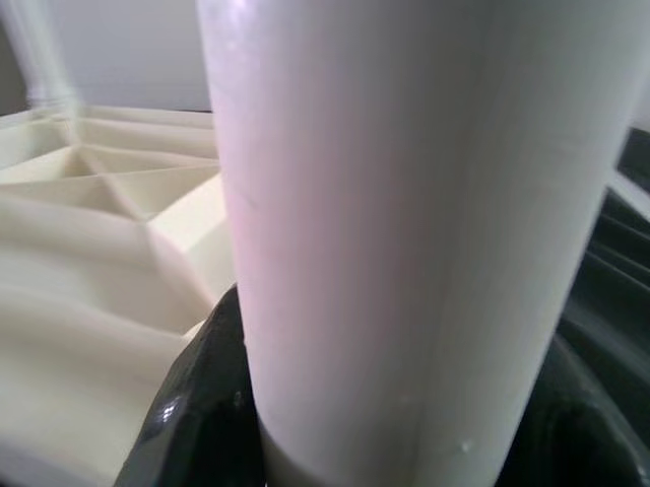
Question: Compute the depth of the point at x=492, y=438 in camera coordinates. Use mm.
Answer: 57 mm

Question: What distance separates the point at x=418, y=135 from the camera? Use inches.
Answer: 1.8 in

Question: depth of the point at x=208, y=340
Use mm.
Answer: 64 mm

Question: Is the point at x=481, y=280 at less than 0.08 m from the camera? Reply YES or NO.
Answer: YES

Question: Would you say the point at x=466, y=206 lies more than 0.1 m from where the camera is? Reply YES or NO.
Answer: NO

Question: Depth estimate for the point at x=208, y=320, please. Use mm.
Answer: 69 mm

